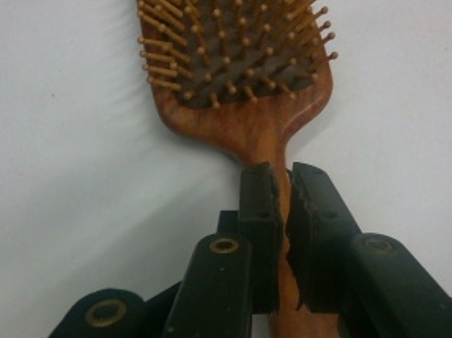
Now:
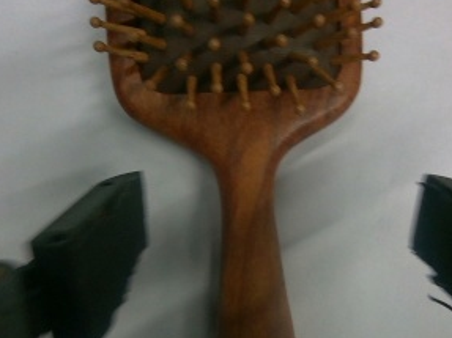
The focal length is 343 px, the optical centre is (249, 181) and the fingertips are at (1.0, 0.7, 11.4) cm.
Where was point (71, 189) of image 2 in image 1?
[132, 197]
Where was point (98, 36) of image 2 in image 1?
[146, 77]
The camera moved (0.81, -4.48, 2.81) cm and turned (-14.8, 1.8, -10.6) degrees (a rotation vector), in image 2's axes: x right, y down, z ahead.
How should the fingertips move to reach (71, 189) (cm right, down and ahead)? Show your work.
In image 1: (132, 197)
Lens distortion: small
Corrected for the turn = (132, 197) rotated by (14.8, -1.8, 10.6) degrees = (124, 83)
Parallax in y = 83 - 189 = -106 px
Pixels from centre = 83 - 181 = -98 px
Depth = (focal length * move down - pixels from centre * move ahead) / parallax = (343 * (-4.48) - (-98) * 2.81) / (-106) = (-1536.64 - (-275.38)) / (-106) = -1261.26 / (-106) = 11.9 cm
Right of the camera = (x - centre x) * depth / focal length = (71 - 249) * 11.9 / 343 = -6.2 cm
Down from the camera = (y - centre y) * depth / focal length = (189 - 181) * 11.9 / 343 = 0.3 cm
Offset = (right, down, depth) - fingertips = (-6.2, 0.3, 11.9) - (1.0, 0.7, 11.4) = (-7.2, -0.4, 0.5) cm
Between the fingers? no
